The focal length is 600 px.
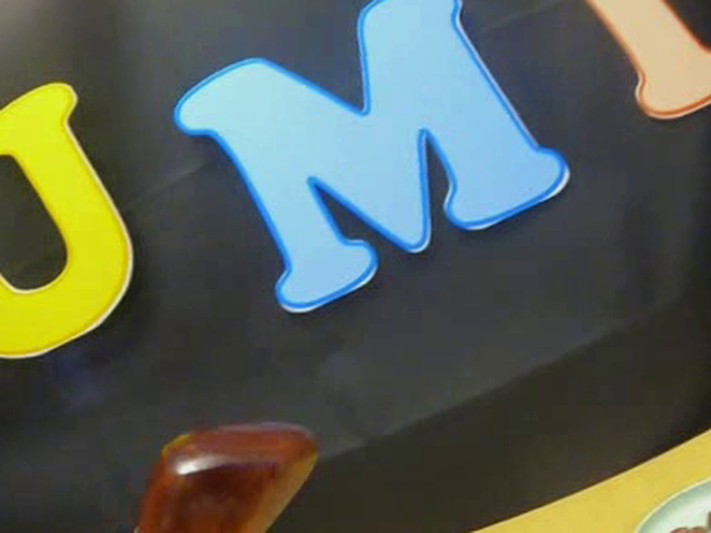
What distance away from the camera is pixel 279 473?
0.268 ft

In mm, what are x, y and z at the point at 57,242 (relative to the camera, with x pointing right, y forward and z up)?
(-335, 606, 38)

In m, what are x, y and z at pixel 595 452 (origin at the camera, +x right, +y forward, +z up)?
(0.293, 0.609, -0.221)

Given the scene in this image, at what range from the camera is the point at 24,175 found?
1.972 feet

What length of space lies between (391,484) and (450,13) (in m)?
0.59

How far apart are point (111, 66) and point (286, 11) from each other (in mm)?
212

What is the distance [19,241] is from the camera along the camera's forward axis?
1.980 feet

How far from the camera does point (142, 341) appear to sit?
24.19 inches

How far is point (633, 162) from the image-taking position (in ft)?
1.97

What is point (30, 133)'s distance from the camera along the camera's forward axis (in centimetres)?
59.5

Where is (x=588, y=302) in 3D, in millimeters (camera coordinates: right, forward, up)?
(259, 606, -35)

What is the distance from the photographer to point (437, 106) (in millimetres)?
604

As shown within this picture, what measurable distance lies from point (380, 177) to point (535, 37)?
26.9 centimetres

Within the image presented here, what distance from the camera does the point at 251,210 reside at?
610mm

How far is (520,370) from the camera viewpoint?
61.0 centimetres

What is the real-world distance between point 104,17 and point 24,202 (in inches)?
10.91

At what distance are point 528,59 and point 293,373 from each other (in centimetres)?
47.5

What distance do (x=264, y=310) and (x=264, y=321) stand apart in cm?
1.3
